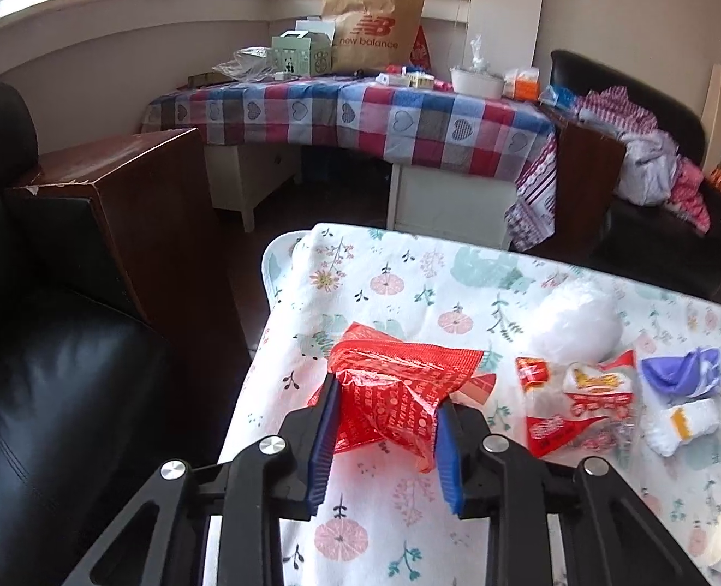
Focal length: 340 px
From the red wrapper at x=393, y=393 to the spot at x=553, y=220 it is 81.3 centimetres.
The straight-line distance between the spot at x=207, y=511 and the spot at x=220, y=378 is 52.5 centimetres.
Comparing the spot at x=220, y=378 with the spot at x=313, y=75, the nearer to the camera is the spot at x=220, y=378.
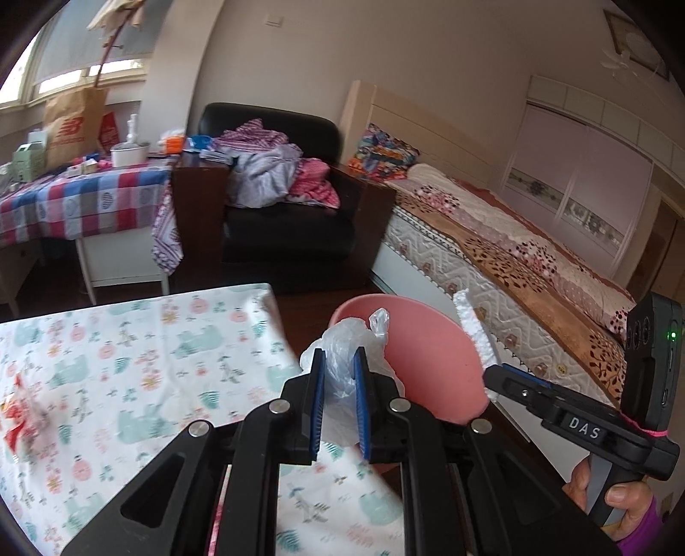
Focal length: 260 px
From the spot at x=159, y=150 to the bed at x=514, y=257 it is 162.3 centimetres.
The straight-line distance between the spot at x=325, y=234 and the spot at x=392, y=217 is 35.1 centimetres.
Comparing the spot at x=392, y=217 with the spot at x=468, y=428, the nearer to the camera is the spot at x=468, y=428.
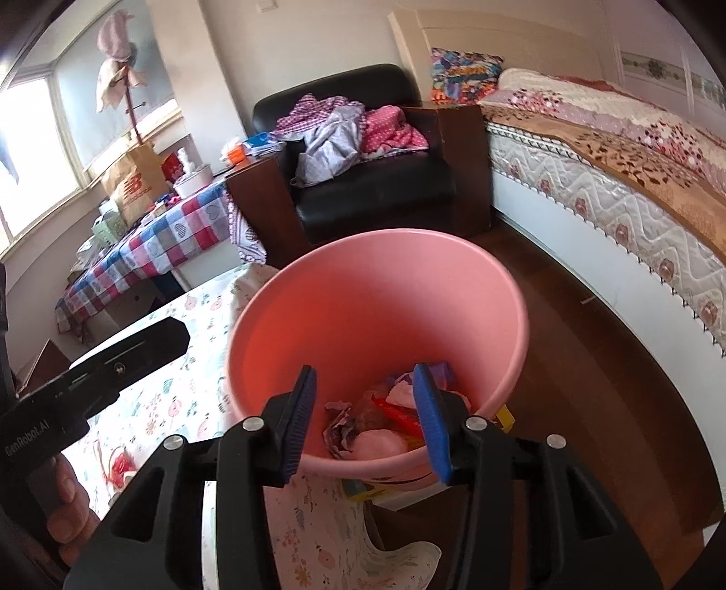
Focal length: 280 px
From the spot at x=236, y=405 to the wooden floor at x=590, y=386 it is 75.8 centimetres.
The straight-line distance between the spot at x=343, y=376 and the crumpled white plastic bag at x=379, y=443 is 9.3 centimetres.
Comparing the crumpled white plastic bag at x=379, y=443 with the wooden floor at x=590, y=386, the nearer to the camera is the crumpled white plastic bag.
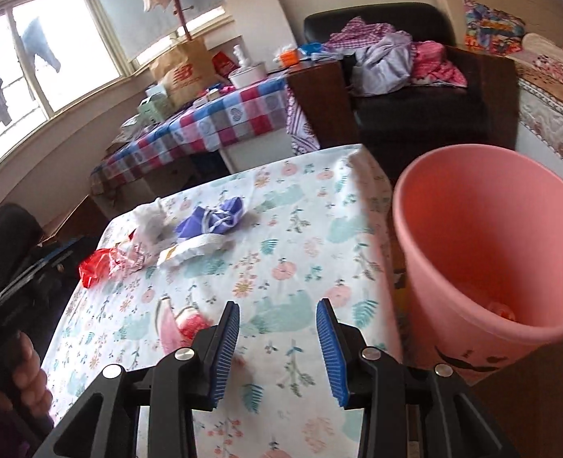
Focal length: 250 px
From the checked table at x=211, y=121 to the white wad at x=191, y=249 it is 82.4 centimetres.
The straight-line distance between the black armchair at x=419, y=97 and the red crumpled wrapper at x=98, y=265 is 105.9 centimetres.
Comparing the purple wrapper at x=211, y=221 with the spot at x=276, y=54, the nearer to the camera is the purple wrapper at x=211, y=221.
